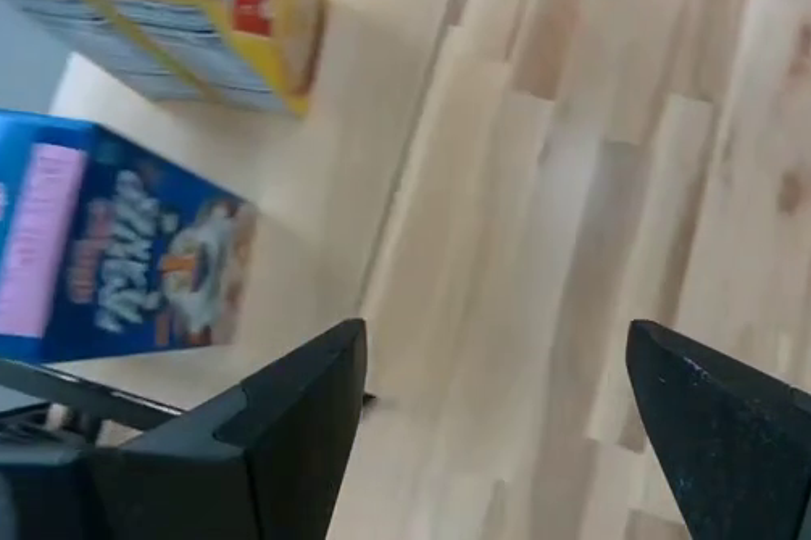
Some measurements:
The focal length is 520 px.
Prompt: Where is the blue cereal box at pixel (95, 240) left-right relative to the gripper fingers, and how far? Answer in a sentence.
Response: Centering the tool tip on the blue cereal box at pixel (95, 240) calls for a sideways translation of 11.8 cm to the left.

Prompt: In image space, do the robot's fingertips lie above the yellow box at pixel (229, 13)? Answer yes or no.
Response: No.

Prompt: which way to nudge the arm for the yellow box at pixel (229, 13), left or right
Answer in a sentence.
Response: Compared with the jaws, the yellow box at pixel (229, 13) is off to the left.

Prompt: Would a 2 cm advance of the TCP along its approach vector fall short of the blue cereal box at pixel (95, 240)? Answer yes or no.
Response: yes

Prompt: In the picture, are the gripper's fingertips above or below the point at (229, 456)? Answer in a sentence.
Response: In the picture, the gripper's fingertips are above the point at (229, 456).

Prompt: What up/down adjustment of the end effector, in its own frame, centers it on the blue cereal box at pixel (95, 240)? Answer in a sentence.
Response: According to the wrist camera, the blue cereal box at pixel (95, 240) sits relative to the claw's center line at 0.6 cm up.

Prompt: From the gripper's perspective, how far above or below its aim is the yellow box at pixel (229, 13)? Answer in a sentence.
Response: In the end effector frame, the vertical misalignment between the approach axis and the yellow box at pixel (229, 13) is 7.4 cm up.

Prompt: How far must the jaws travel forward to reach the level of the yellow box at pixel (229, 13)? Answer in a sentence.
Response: Only counting the approach direction, the yellow box at pixel (229, 13) is forward of the fingertip plane by 11.7 cm.

